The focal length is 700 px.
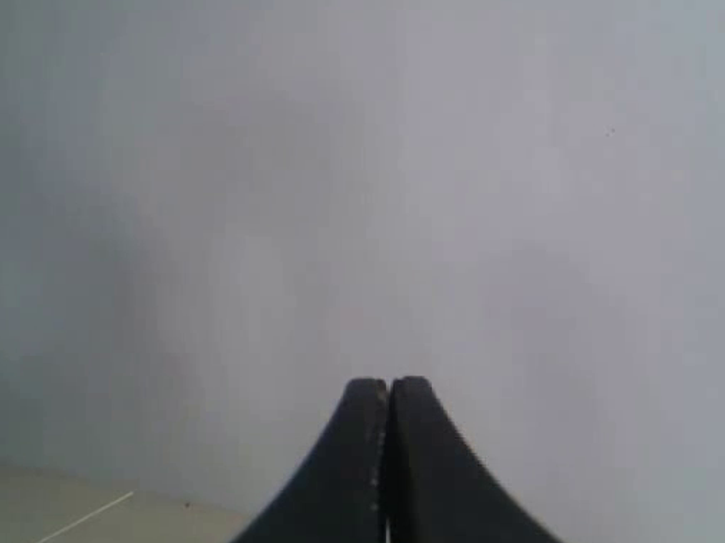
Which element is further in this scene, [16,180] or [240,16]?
[16,180]

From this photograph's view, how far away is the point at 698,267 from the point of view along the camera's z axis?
2.170 feet

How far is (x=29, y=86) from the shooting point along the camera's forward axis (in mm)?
1043

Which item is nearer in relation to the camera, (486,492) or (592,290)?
(486,492)

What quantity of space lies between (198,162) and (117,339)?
13.48 inches

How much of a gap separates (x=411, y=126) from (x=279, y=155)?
182 mm

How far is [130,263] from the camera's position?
103.9cm

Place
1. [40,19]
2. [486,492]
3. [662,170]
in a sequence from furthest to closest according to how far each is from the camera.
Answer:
[40,19], [662,170], [486,492]

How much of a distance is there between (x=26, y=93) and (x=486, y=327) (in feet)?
2.49

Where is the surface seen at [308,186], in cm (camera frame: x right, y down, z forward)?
(-6.6, -10.3, 85.1)

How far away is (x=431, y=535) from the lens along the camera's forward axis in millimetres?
73

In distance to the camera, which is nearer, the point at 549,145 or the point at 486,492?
the point at 486,492

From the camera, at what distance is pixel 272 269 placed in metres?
0.91

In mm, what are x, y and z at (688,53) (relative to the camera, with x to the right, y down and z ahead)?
(290, -194, 615)

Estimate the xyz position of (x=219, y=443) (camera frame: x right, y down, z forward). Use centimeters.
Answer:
(-20.9, 25.1, 105.7)

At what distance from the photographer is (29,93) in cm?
104.6

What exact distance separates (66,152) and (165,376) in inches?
14.16

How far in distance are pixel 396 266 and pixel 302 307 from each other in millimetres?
154

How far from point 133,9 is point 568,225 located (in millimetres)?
614

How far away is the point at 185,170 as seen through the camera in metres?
0.94

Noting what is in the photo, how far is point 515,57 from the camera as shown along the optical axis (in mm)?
688

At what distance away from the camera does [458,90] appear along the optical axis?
0.73 meters

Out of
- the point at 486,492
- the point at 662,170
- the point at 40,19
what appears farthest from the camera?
the point at 40,19
